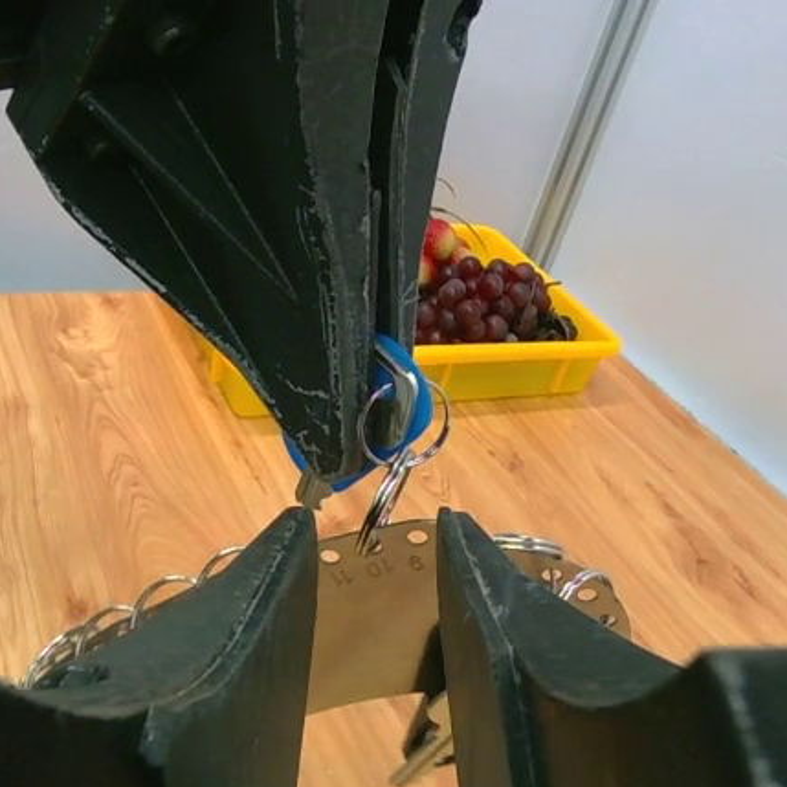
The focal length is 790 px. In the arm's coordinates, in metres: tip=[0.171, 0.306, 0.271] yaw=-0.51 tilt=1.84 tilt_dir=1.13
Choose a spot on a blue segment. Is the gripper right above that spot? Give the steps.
Blue segment: pixel (389, 347)
Going straight down, the gripper lands: below the picture
Error right in the picture ~ -0.001 m
Error up in the picture ~ 0.008 m
Picture right, in the arm's axes = (cos(yaw), sin(yaw)) = (cos(-0.51), sin(-0.51)) = (0.873, -0.488)
Picture up, in the arm's axes = (-sin(yaw), cos(yaw)) = (0.488, 0.873)
Move = error right * picture right + error up * picture up = -0.001 * (0.873, -0.488) + 0.008 * (0.488, 0.873) = (0.003, 0.007) m
New position = tip + move = (0.171, 0.306) + (0.003, 0.007) = (0.174, 0.313) m
Length of the move = sqrt(0.003**2 + 0.007**2) = 0.008 m
Lined up (within 0.02 m)? 0.008 < 0.02, so yes
